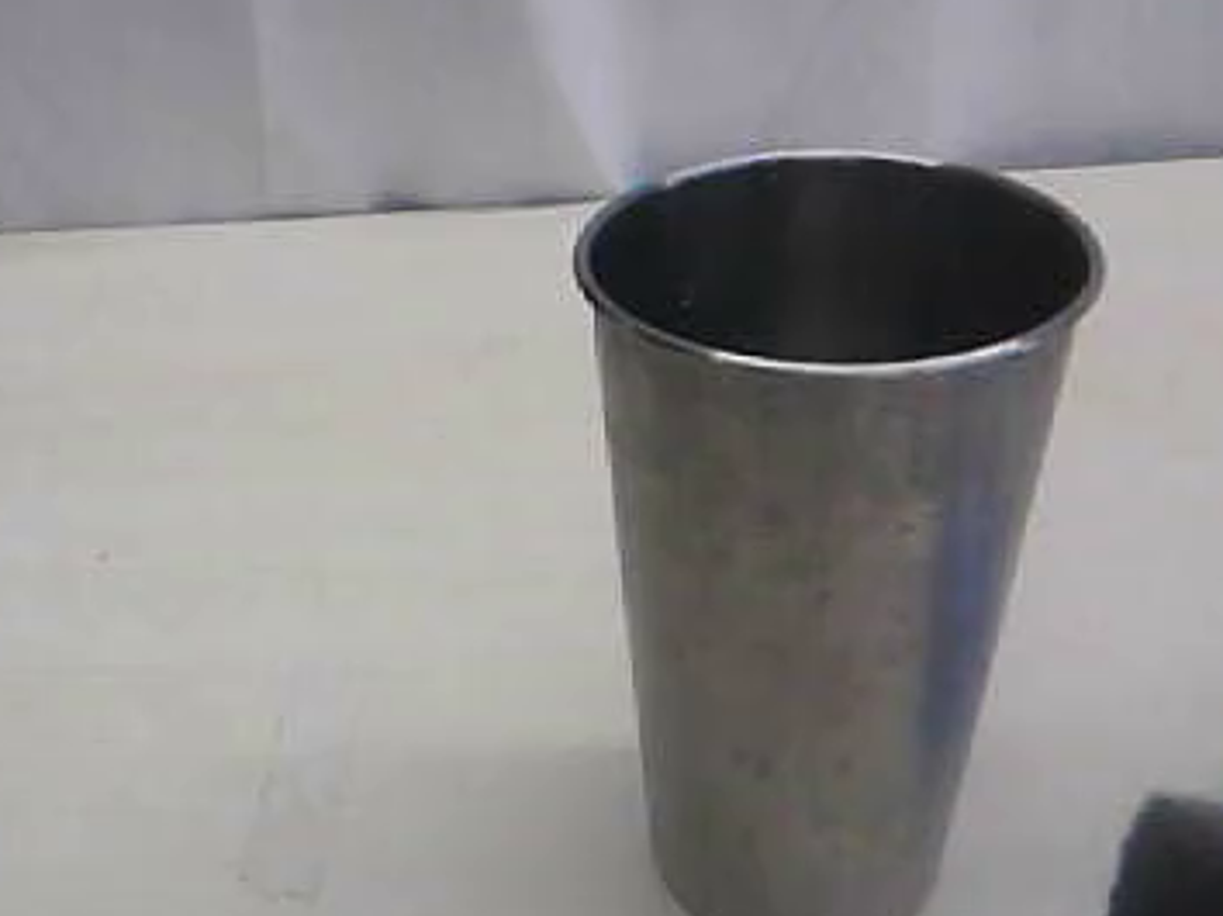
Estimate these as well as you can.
Q: In photo terms, if a rope tied to the steel cup is pulled leftwards, does the steel cup move away from the centre or toward the centre?
A: toward the centre
Q: Is the steel cup's pixel x-coordinate greater than half the image width?
A: yes
